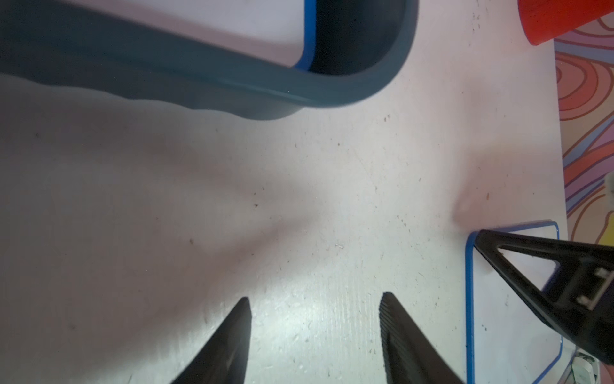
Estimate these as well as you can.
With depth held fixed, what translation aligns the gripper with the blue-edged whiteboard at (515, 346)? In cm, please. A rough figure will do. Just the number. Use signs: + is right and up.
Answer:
[27, -21]
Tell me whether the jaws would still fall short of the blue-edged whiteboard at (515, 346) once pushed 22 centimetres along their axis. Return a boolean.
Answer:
false
